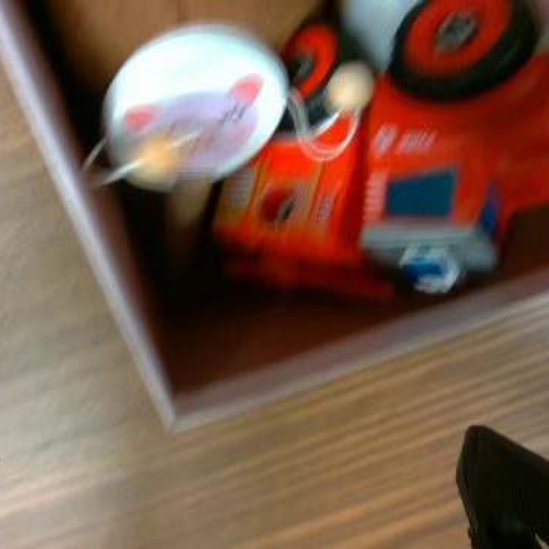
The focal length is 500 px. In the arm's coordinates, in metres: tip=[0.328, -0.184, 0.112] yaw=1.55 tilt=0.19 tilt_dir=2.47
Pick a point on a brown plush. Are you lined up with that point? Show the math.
Brown plush: at (107, 28)
Going straight down, the gripper lands at: (193, 289)
Offset right in the picture ≈ -0.022 m
Offset up in the picture ≈ 0.081 m
Picture right, in the arm's axes = (cos(yaw), sin(yaw)) = (cos(1.55), sin(1.55)) = (0.021, 1.000)
Picture up, in the arm's axes = (-sin(yaw), cos(yaw)) = (-1.000, 0.021)
Move = offset right · picture right + offset up · picture up = -0.022 · (0.021, 1.000) + 0.081 · (-1.000, 0.021) = (-0.081, -0.020) m
Goal = tip + move = (0.328, -0.184) + (-0.081, -0.020) = (0.247, -0.204) m
Length of the move = √((-0.081)² + (-0.020)²) = 0.083 m
Lined up (within 0.02 m)? 0.083 ≥ 0.02, so no
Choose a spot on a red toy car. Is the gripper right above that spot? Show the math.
Red toy car: at (398, 208)
Going straight down, the gripper lands at: (193, 289)
Offset right in the picture ≈ 0.049 m
Offset up in the picture ≈ 0.040 m
Picture right, in the arm's axes = (cos(yaw), sin(yaw)) = (cos(1.55), sin(1.55)) = (0.021, 1.000)
Picture up, in the arm's axes = (-sin(yaw), cos(yaw)) = (-1.000, 0.021)
Move = offset right · picture right + offset up · picture up = 0.049 · (0.021, 1.000) + 0.040 · (-1.000, 0.021) = (-0.039, 0.050) m
Goal = tip + move = (0.328, -0.184) + (-0.039, 0.050) = (0.289, -0.134) m
Length of the move = √((-0.039)² + 0.050²) = 0.063 m
Lined up (within 0.02 m)? 0.063 ≥ 0.02, so no
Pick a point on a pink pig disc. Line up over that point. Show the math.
Pink pig disc: at (199, 86)
Going straight down, the gripper lands at: (193, 289)
Offset right in the picture ≈ 0.000 m
Offset up in the picture ≈ 0.068 m
Picture right, in the arm's axes = (cos(yaw), sin(yaw)) = (cos(1.55), sin(1.55)) = (0.021, 1.000)
Picture up, in the arm's axes = (-sin(yaw), cos(yaw)) = (-1.000, 0.021)
Move = offset right · picture right + offset up · picture up = 0.000 · (0.021, 1.000) + 0.068 · (-1.000, 0.021) = (-0.068, 0.001) m
Goal = tip + move = (0.328, -0.184) + (-0.068, 0.001) = (0.260, -0.183) m
Length of the move = √((-0.068)² + 0.001²) = 0.068 m
Lined up before the move (within 0.02 m)? 0.068 ≥ 0.02, so no
